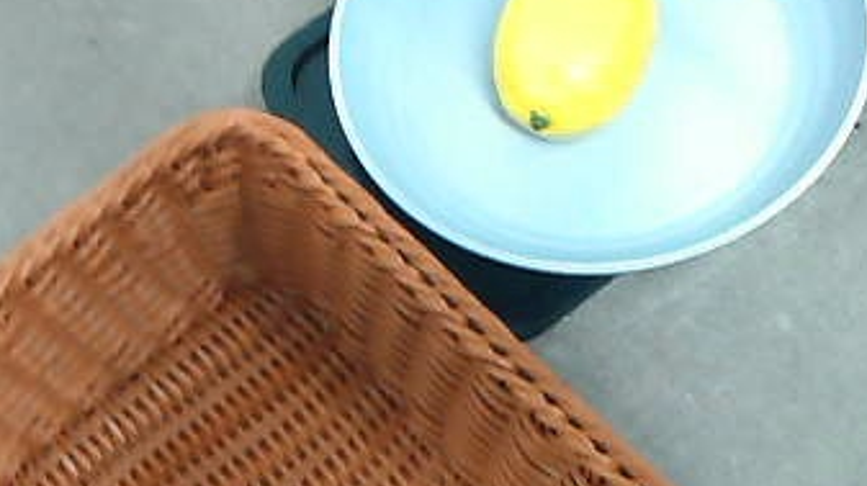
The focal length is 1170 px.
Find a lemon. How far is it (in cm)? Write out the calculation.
Location: (577, 29)
Endpoints: (504, 13), (648, 61)
Apparent span = sqrt((648 - 504)^2 + (61 - 13)^2) = 152 px
Actual span ≈ 5.6 cm
Depth = focal length * actual span / apparent span = 1170 * 5.6 / 152 = 43.1 cm
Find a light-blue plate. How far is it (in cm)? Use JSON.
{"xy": [742, 111], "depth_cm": 44.9}
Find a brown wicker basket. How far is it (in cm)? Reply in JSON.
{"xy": [222, 407], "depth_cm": 42.4}
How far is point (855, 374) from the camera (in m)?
0.415
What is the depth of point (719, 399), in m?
0.417
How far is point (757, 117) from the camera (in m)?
0.446
